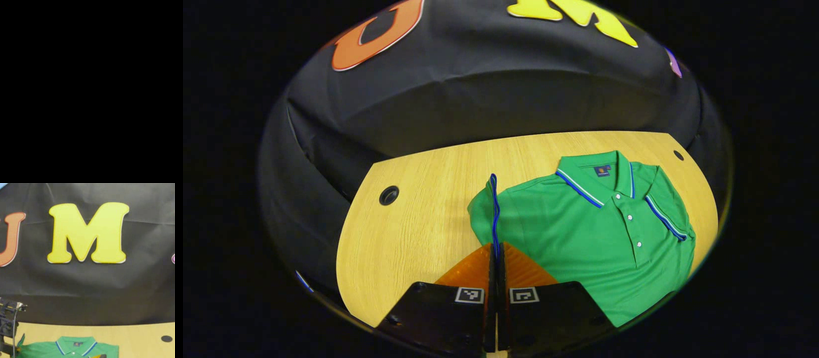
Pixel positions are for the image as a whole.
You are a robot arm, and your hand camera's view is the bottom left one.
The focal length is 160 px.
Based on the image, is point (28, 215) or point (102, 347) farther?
point (28, 215)

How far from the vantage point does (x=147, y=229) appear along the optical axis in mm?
645

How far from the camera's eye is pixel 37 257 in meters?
0.723

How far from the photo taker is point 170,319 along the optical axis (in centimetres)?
70.9

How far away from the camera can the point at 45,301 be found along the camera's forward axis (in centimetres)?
74.9

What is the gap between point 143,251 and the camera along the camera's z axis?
25.90 inches

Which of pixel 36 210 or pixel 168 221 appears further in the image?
pixel 36 210

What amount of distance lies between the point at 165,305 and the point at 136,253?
33.4 cm

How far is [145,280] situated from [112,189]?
518 millimetres

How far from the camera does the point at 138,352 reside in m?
0.514

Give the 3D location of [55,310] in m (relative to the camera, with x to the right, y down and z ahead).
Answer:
(-0.168, 0.218, 0.758)

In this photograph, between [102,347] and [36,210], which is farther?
[36,210]

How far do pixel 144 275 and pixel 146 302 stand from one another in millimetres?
160

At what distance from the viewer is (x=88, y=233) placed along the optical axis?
2.254 feet

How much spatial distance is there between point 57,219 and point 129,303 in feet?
1.857

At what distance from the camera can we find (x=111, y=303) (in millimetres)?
721

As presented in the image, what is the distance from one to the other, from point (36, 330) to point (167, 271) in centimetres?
72.0

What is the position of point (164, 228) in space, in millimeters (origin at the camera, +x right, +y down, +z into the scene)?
(328, -226, 628)

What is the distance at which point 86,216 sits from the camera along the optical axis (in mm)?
683

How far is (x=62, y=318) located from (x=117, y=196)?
2.312 ft

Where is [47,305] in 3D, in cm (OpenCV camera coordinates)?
(-20.7, 18.3, 75.3)
